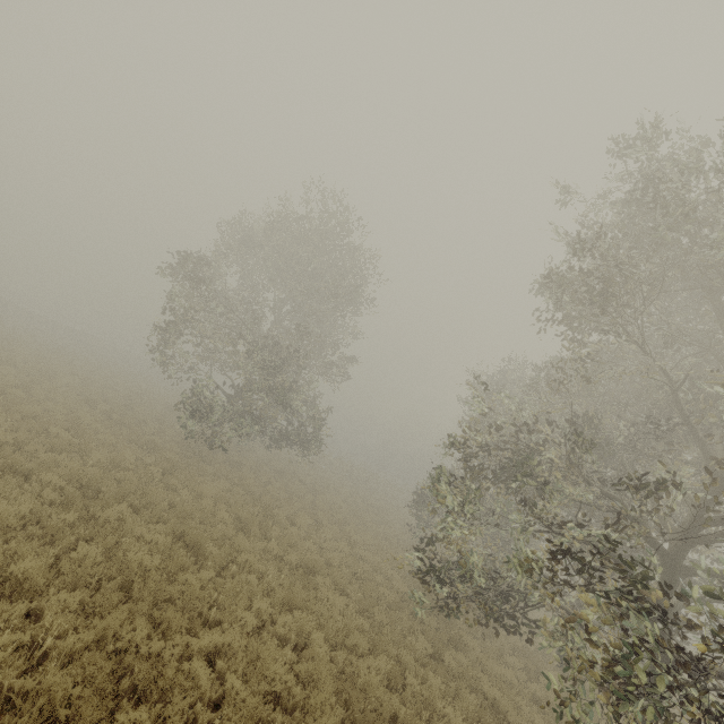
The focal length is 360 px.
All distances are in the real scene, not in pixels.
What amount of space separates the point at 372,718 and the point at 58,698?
4.83 metres

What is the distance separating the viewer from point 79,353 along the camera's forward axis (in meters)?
33.5

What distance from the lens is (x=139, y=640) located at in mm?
5828

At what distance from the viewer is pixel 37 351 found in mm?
24547

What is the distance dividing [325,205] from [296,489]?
16919 mm

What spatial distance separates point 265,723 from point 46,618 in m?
3.77

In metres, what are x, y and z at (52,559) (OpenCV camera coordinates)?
(-5.76, 3.67, 6.73)

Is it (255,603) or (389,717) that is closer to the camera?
(389,717)

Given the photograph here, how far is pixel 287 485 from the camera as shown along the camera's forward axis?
69.0 feet

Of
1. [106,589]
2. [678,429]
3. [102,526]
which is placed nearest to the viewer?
[106,589]

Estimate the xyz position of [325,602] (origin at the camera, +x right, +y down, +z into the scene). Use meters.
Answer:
(-1.03, 6.73, 10.13)

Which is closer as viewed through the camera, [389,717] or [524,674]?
[389,717]

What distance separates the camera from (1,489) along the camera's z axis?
8117mm

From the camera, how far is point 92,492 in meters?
10.4

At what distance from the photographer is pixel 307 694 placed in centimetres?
663

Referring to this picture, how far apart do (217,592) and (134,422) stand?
14.2 metres

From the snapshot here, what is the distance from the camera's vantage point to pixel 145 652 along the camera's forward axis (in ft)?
19.9

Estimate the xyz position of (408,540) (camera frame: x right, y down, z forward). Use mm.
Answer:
(2912, 11051, 22453)

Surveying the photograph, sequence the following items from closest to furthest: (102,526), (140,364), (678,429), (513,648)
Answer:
(102,526), (678,429), (513,648), (140,364)

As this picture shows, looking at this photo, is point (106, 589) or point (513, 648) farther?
point (513, 648)

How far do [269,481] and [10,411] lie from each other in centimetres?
1124
